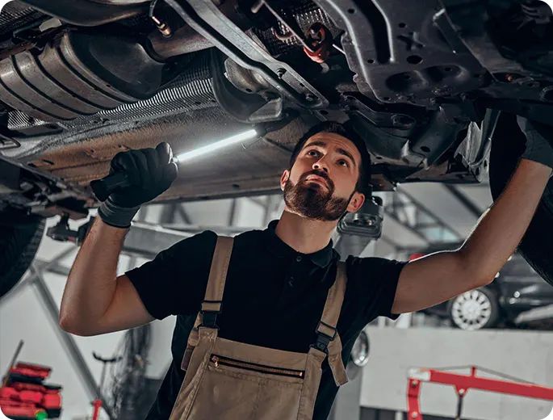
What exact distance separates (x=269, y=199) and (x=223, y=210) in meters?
0.96

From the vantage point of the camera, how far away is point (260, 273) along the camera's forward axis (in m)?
1.67

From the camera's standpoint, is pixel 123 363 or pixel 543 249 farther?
pixel 123 363

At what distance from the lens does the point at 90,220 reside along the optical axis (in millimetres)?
3439

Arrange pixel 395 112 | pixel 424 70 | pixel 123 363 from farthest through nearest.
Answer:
pixel 123 363, pixel 395 112, pixel 424 70

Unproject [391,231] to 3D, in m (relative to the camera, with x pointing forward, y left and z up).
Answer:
(10.45, -2.08, -0.38)

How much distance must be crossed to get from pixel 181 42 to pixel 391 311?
102 centimetres

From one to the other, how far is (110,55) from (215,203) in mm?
10103

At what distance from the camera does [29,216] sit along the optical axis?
11.5ft

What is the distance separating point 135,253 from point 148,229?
0.76 feet

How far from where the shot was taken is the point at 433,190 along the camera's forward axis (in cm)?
811

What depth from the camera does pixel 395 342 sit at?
6664 mm

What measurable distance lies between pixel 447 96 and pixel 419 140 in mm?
346

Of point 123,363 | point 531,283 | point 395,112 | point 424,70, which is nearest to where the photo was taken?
point 424,70

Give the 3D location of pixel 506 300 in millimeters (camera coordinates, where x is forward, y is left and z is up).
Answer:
(5754, -2279, -900)

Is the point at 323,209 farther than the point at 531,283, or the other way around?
the point at 531,283

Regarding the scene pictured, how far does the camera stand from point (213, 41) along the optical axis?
1533mm

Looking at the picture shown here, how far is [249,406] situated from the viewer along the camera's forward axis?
1490mm

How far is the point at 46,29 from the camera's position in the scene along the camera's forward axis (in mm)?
1912

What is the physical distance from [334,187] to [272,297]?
15.0 inches

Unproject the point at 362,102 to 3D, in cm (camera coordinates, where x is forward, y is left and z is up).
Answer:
(177, -26, 33)

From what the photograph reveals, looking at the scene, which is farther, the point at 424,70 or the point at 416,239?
the point at 416,239

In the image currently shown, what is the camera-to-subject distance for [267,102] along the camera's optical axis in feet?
6.57
